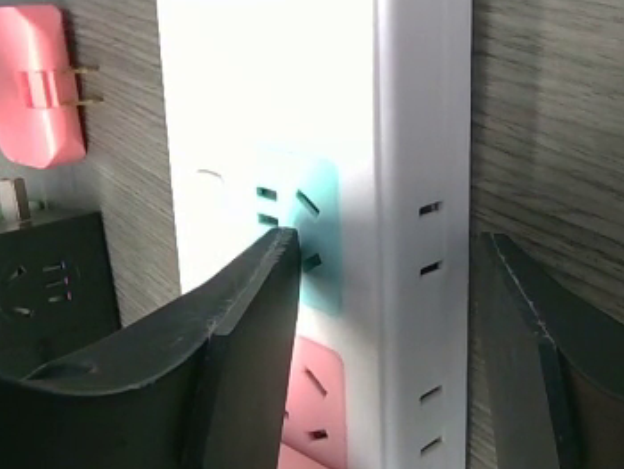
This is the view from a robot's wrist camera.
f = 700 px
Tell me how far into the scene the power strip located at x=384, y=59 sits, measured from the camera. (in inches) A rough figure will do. 5 in.
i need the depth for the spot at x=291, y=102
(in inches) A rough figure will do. 6 in.
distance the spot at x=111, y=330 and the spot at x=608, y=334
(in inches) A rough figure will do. 10 in.
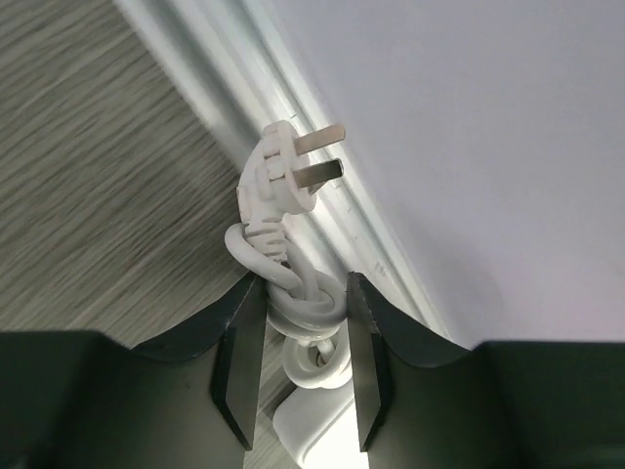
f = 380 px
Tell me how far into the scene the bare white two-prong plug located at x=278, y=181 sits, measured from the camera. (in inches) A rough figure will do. 5 in.
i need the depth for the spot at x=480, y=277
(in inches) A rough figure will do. 7 in.
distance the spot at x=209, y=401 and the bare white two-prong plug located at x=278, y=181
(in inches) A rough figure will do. 3 in.
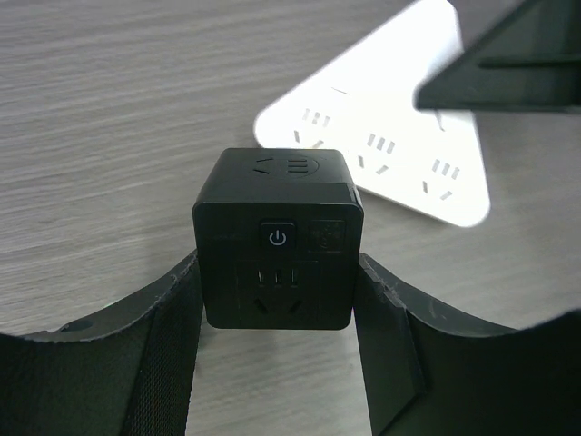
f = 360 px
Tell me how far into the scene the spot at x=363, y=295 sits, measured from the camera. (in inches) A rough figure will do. 5 in.
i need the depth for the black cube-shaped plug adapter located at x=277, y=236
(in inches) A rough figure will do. 5 in.
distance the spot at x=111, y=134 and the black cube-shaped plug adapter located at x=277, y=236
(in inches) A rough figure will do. 7 in.
